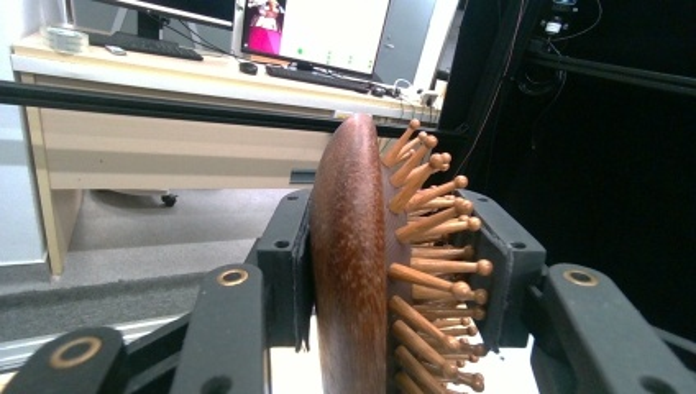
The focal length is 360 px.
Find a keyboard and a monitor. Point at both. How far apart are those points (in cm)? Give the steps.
Keyboard: pixel (164, 48), depth ≈ 131.4 cm
Monitor: pixel (320, 33), depth ≈ 155.4 cm
Gap in the image plane ≈ 58.4 cm
Depth gap = 155.4 − 131.4 = 24.0 cm
Distance = √(gap in the image plane² + depth gap²) = √(58.4² + 24.0²) = 63.1 cm
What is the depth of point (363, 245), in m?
0.072
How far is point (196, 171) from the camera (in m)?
1.292
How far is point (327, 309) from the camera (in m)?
0.075
